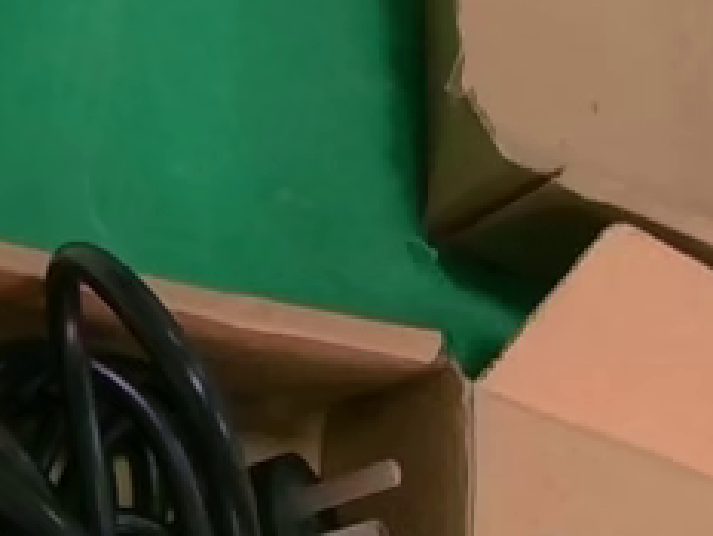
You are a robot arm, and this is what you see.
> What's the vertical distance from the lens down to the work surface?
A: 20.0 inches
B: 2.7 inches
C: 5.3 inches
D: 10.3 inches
D
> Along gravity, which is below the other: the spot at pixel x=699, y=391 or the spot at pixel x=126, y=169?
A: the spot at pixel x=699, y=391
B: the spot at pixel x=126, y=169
B
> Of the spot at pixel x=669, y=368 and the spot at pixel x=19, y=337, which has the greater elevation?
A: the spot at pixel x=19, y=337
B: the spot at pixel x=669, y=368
B
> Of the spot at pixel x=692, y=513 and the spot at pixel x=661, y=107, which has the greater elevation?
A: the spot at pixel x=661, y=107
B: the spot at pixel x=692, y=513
B
